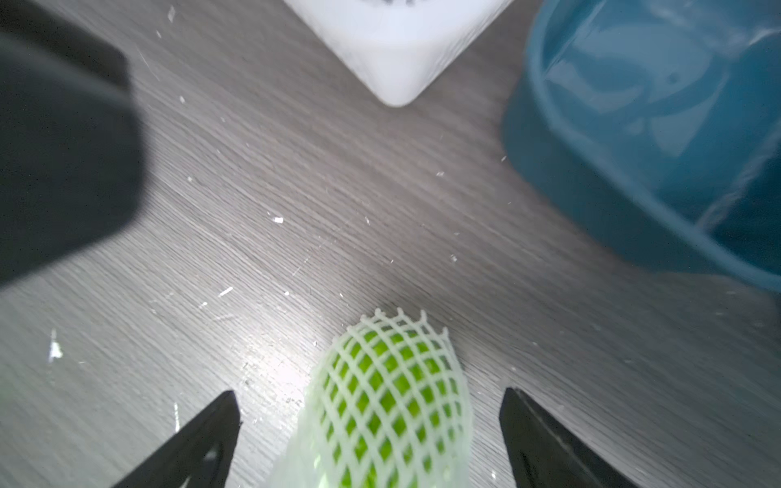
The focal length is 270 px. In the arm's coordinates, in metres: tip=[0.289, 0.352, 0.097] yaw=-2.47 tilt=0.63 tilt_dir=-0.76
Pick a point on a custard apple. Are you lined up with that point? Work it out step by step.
Custard apple: pixel (393, 397)
Where the gripper would land if lowered vertically: (384, 378)
Gap right in the image ≈ 0.004 m
Gap up in the image ≈ -0.007 m
Image right, in the arm's axes = (cos(yaw), sin(yaw)) = (cos(-2.47), sin(-2.47)) = (-0.783, -0.622)
Image up, in the arm's axes = (-sin(yaw), cos(yaw)) = (0.622, -0.783)
Move = gap right * image right + gap up * image up = 0.004 * (-0.783, -0.622) + (-0.007) * (0.622, -0.783) = (-0.007, 0.003) m
Target = tip + move = (0.289, 0.352) + (-0.007, 0.003) = (0.282, 0.355) m
Distance to move = sqrt((-0.007)^2 + 0.003^2) = 0.008 m
Lined up (within 0.02 m)? 0.008 < 0.02, so yes
